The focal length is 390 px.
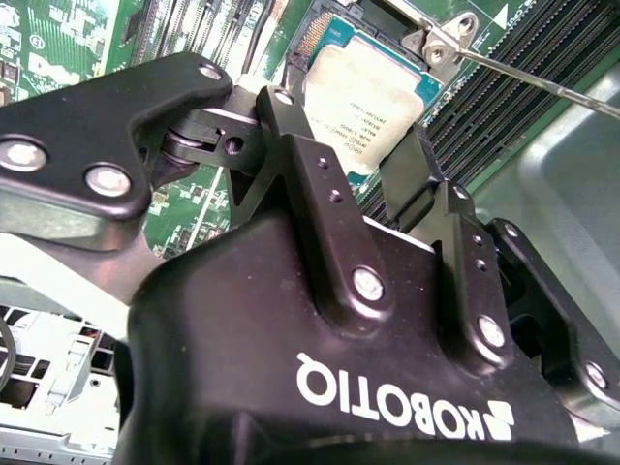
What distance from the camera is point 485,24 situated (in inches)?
5.58

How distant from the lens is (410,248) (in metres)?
0.086

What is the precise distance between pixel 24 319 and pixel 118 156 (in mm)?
230

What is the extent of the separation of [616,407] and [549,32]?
0.132 m

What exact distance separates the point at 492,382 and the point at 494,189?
0.141 metres

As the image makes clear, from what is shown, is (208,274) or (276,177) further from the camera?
(276,177)

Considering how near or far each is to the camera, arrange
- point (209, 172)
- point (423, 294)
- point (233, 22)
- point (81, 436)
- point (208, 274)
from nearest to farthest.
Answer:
point (208, 274) → point (423, 294) → point (233, 22) → point (209, 172) → point (81, 436)

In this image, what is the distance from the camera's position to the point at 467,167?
0.184 m

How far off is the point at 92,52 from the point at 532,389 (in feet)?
0.588

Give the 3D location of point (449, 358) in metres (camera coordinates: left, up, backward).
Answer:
(-0.025, -0.022, -0.068)

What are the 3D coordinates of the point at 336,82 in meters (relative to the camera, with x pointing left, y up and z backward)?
(-0.009, 0.048, -0.125)

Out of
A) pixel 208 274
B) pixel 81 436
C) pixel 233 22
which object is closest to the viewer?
pixel 208 274

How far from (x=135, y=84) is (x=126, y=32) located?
0.062m

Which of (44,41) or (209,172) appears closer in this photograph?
(44,41)

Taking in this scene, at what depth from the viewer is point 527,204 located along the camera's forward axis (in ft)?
0.558

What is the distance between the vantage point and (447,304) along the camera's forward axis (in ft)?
0.245

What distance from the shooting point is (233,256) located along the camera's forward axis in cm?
6.1

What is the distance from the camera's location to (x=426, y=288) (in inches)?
3.11

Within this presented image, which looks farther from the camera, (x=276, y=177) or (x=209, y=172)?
(x=209, y=172)

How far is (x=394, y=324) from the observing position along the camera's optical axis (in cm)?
6.7

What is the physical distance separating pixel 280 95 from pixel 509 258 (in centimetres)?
7.7

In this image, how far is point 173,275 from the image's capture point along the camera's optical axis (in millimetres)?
55

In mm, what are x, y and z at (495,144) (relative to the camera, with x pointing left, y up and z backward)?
(-86, 40, -176)
